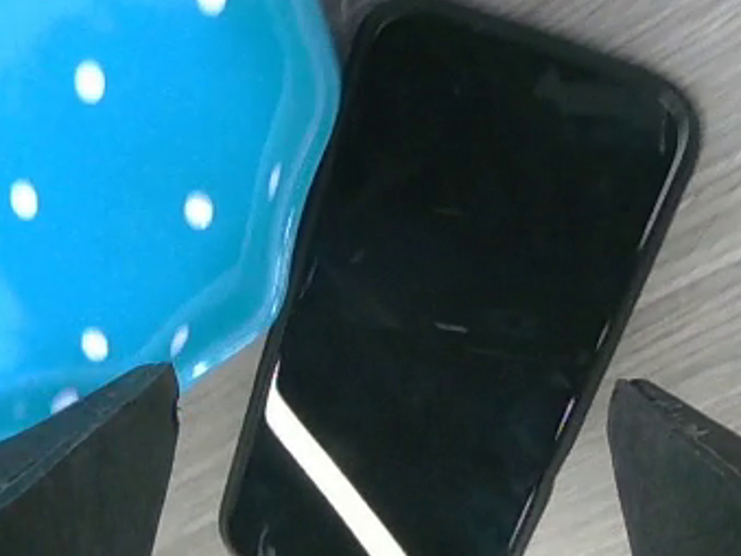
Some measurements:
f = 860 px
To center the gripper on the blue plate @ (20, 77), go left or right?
left

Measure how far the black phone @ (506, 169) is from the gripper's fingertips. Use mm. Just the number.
61

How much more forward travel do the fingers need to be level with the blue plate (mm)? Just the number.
87

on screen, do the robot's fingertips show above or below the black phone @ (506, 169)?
below

